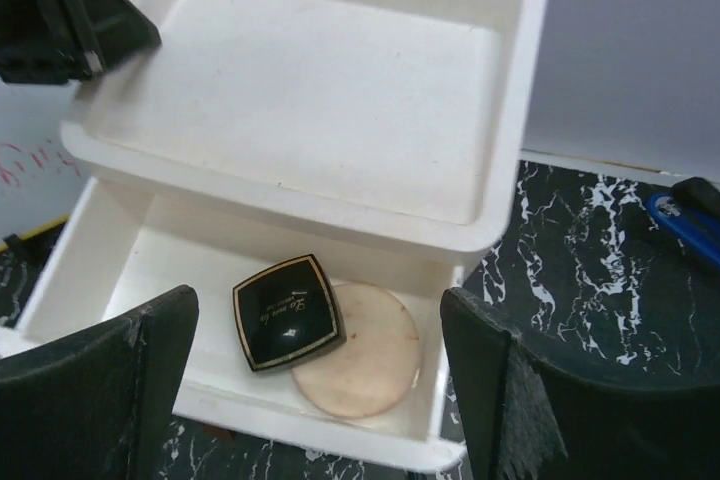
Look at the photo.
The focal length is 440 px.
Q: How far are the pincers' tips from the black gold-rimmed square compact in cm?
A: 13
